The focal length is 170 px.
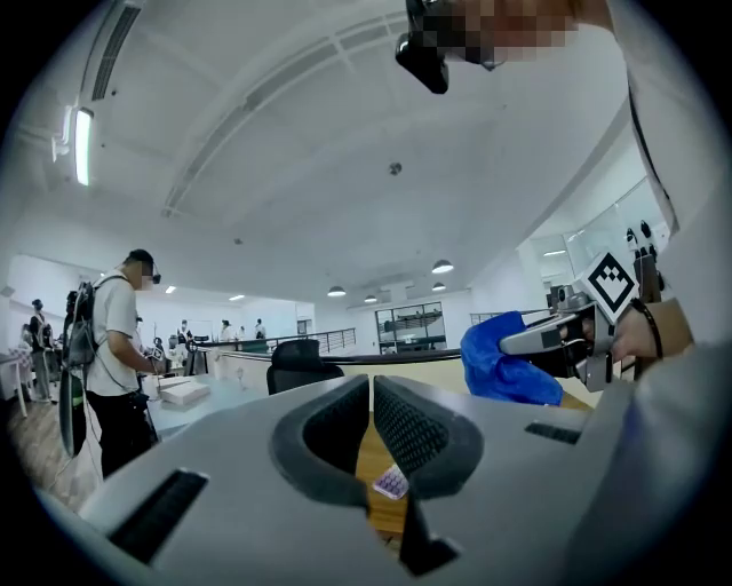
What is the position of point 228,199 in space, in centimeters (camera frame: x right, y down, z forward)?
(-246.3, -159.6, 230.3)

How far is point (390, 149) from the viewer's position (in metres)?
2.051

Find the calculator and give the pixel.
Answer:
(391, 481)

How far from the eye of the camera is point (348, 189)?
106.72 inches

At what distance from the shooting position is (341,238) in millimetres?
3946

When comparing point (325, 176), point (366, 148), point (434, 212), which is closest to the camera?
point (366, 148)

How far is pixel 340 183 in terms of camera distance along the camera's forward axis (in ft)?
8.472

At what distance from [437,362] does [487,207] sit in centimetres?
363.6

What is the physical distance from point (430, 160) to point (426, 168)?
157 mm

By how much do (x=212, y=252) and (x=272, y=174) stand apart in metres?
1.927

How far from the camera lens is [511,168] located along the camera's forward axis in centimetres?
196.7

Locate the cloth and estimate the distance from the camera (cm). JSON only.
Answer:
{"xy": [504, 365], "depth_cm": 17.8}

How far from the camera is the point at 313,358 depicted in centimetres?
85.2

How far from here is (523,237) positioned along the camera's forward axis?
2.447m

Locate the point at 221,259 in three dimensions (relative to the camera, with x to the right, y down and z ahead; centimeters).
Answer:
(-295.5, -63.4, 279.7)

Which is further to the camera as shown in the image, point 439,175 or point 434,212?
point 434,212

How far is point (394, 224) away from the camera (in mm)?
3562

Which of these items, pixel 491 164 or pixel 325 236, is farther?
pixel 325 236

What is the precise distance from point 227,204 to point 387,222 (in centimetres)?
313.9
